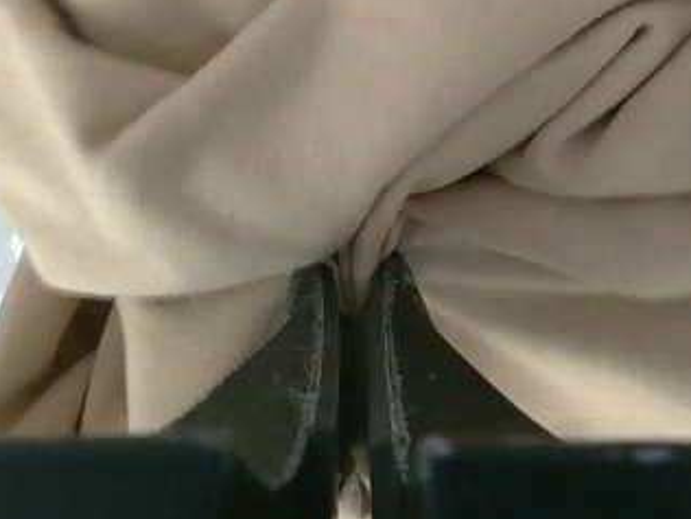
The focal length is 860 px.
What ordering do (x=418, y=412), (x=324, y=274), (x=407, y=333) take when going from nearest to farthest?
(x=418, y=412), (x=407, y=333), (x=324, y=274)

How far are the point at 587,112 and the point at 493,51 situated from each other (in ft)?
0.068

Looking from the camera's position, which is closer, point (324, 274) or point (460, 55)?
point (460, 55)

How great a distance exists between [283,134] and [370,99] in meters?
0.013

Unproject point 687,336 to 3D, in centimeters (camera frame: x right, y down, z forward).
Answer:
(5.2, 1.2, 13.1)

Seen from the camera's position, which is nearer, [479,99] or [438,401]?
[438,401]

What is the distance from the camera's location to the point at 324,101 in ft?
0.381

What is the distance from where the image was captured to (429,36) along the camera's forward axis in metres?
0.110

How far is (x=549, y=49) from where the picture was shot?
0.377 ft

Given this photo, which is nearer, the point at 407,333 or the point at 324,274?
the point at 407,333

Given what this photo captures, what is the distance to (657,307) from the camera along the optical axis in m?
0.133

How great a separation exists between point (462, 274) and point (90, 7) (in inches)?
2.77

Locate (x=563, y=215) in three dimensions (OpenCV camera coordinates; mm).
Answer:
(34, -7, 132)

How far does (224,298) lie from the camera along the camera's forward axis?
13.7 cm

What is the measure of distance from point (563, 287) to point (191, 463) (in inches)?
4.25

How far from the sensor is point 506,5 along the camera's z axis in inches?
4.29

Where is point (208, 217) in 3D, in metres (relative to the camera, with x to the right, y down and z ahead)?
(-0.019, -0.006, 0.122)

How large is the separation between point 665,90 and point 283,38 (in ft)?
0.181

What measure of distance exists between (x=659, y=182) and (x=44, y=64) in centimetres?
9.1

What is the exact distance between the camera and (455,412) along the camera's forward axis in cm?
8.4

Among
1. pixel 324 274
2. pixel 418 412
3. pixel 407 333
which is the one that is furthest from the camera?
pixel 324 274

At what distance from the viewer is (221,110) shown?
0.384 feet

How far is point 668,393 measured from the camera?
0.431ft
